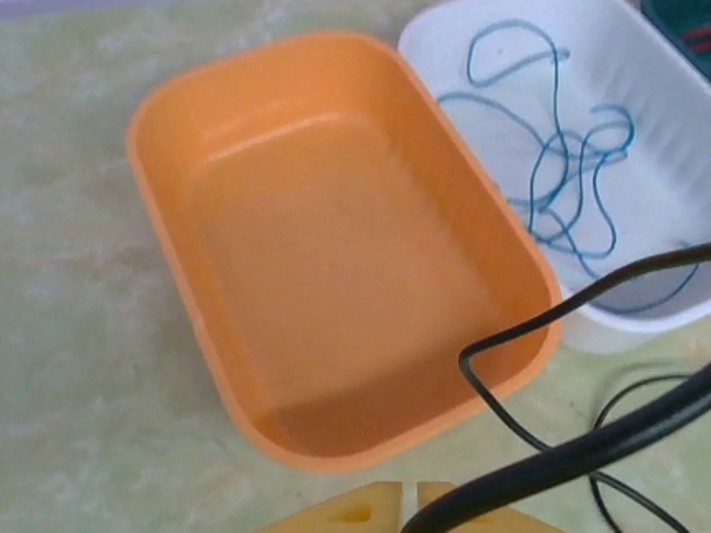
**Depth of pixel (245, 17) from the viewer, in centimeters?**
approx. 49.8 centimeters

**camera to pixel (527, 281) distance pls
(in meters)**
approx. 0.322 meters

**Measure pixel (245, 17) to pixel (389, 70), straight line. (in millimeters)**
approx. 168 millimeters

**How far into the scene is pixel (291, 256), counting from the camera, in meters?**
approx. 0.388 meters

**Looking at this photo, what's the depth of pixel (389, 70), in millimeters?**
approx. 387 millimeters

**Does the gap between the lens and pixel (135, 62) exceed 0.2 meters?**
yes

